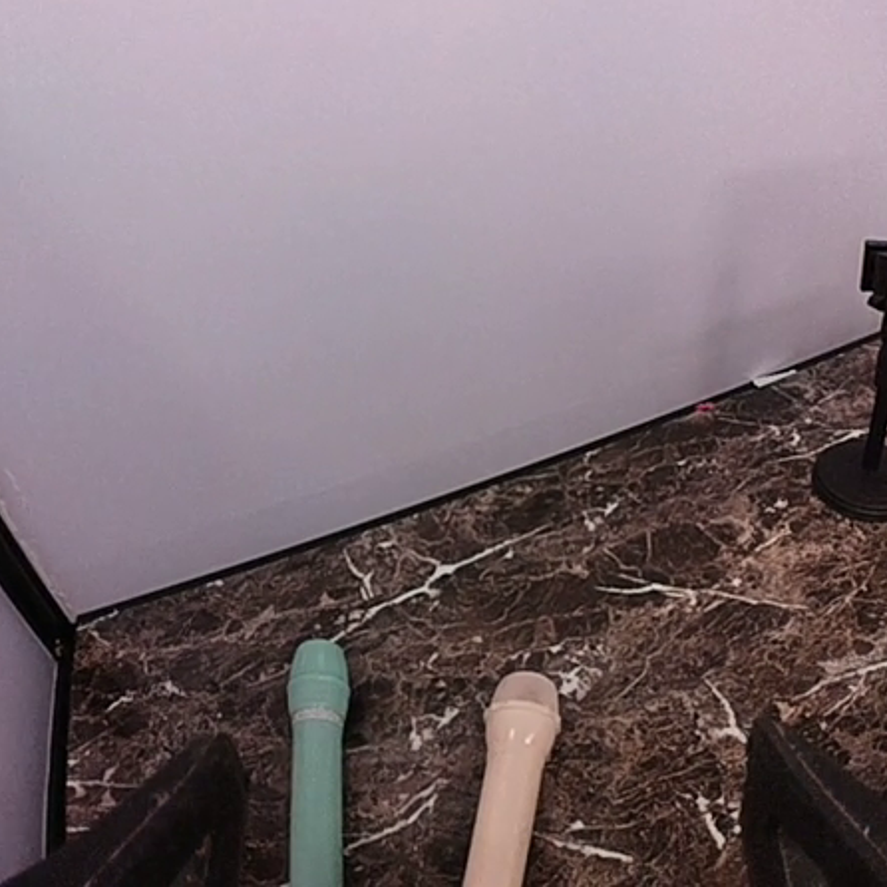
the beige microphone left or right of hand = Right.
lens-to-beige microphone distance = 39 cm.
